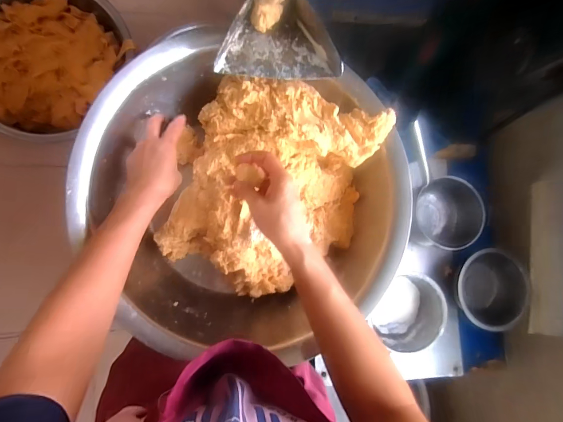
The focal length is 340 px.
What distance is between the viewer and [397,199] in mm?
516

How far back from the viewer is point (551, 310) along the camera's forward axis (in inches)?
31.78

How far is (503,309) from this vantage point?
841 mm

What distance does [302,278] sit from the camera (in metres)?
0.38

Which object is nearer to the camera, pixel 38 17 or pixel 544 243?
pixel 544 243

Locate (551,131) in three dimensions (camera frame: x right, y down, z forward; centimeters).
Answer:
(57.8, -17.1, 79.7)

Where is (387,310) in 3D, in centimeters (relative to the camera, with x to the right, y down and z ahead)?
(24.8, 23.5, 83.6)

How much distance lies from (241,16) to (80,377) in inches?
17.64

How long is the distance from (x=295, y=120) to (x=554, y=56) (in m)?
0.35

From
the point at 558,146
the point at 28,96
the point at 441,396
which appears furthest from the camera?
the point at 441,396

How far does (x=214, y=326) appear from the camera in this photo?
511 mm

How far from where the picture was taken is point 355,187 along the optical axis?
1.910 feet

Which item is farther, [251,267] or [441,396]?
[441,396]

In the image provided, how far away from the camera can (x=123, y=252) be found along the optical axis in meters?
0.37

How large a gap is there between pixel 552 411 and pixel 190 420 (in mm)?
911

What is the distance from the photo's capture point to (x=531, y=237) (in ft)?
2.76

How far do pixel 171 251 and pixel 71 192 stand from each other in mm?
176

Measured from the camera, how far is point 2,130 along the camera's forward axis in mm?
997

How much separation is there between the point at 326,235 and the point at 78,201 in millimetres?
365

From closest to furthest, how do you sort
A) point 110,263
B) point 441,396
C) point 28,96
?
point 110,263
point 28,96
point 441,396

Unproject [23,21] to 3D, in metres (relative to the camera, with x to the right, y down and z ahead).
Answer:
(-0.847, -0.623, 1.061)

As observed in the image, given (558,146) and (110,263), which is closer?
(110,263)

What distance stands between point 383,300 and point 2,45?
1360 millimetres
